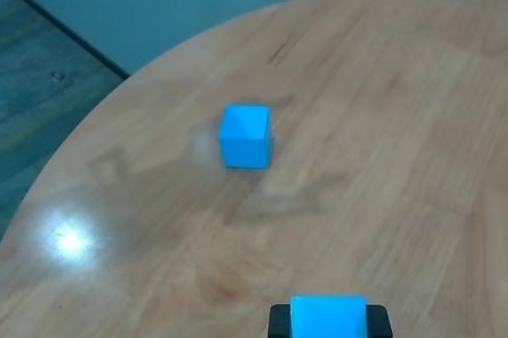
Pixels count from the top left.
the light blue block at [244, 132] width - 0.033 m
